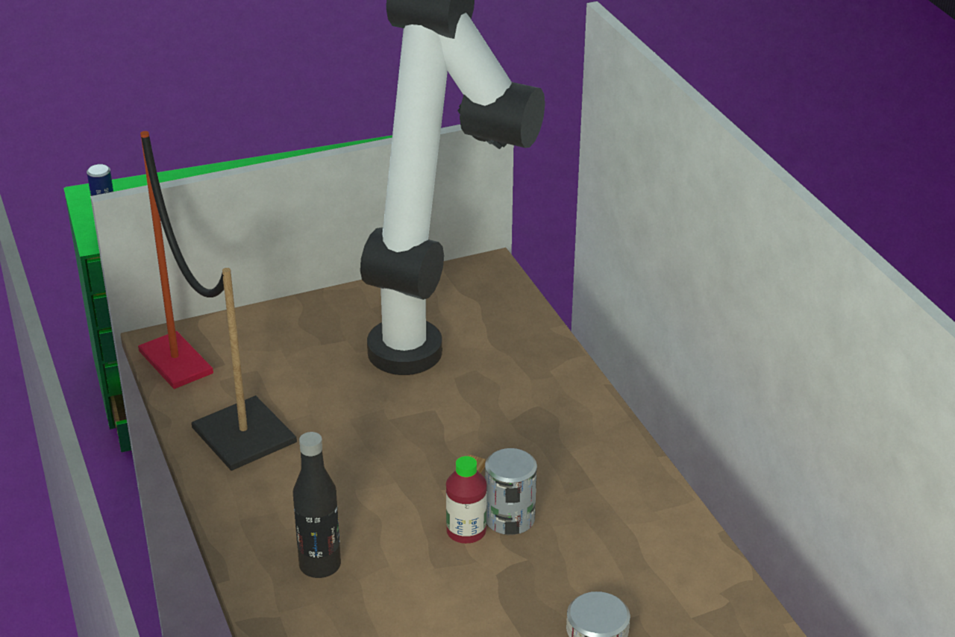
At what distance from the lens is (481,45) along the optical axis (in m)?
2.408

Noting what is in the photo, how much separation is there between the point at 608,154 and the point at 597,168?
6.4 cm

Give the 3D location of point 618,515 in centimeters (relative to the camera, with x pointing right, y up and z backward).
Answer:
(20.9, -29.2, -233.8)

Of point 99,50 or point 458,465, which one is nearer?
point 458,465

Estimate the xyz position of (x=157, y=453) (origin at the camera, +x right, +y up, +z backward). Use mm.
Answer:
(-583, -245, -2878)

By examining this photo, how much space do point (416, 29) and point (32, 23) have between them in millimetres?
3711

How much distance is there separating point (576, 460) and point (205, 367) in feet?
2.093

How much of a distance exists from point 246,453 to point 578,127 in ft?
9.424

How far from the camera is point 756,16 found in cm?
577.7

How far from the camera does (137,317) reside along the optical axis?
106.29 inches

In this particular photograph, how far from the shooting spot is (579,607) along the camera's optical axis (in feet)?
7.019

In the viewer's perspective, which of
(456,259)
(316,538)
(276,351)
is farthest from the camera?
(456,259)

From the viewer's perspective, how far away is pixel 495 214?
287.4 cm

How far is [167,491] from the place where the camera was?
9.635 ft

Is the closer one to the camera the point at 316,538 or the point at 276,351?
the point at 316,538

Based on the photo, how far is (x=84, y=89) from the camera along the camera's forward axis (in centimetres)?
529.9

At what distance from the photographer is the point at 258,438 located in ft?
8.058
